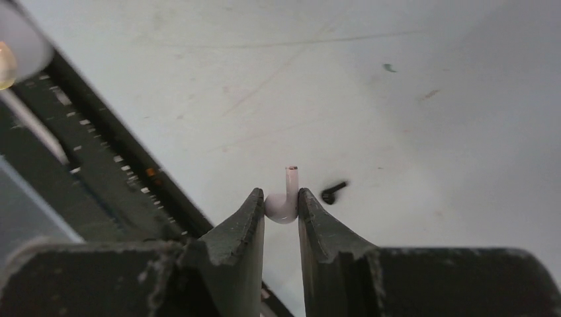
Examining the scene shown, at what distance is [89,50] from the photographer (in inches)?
11.65

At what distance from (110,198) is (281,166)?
209 mm

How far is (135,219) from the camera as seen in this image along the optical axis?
0.337m

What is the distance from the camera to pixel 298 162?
0.300 metres

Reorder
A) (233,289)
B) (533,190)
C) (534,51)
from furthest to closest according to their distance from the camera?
(533,190) → (534,51) → (233,289)

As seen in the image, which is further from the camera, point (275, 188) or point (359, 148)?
point (275, 188)

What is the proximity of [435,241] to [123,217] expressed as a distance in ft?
1.172

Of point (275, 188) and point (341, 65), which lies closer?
point (341, 65)

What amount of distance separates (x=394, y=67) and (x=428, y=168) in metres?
0.106

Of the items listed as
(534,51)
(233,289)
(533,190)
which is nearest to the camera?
(233,289)

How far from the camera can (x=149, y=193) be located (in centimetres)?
32.8

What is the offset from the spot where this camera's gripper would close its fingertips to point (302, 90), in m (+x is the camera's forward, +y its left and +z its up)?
(0.131, -0.019, 0.085)

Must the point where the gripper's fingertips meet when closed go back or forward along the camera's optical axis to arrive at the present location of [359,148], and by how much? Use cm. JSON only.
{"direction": "forward", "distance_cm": 13.9}

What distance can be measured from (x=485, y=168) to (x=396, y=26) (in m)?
0.164

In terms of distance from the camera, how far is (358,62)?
0.268 metres

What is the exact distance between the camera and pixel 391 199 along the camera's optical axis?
29.7cm

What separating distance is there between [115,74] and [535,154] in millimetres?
429

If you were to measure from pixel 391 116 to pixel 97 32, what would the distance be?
310 mm

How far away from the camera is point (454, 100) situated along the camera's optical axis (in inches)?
10.47

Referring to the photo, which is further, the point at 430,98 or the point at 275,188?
the point at 275,188

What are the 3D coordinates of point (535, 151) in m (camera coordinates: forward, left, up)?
(0.269, -0.241, 0.007)

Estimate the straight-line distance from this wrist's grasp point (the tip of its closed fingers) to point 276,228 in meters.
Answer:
0.184

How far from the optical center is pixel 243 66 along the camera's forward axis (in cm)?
28.2

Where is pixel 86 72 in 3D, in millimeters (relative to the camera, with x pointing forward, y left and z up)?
(302, 210, 93)

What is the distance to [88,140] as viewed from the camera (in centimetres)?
32.0

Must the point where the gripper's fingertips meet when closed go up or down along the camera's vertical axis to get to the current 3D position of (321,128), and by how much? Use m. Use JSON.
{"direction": "up", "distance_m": 0.049}

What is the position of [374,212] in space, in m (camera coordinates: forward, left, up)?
(0.303, -0.097, -0.057)
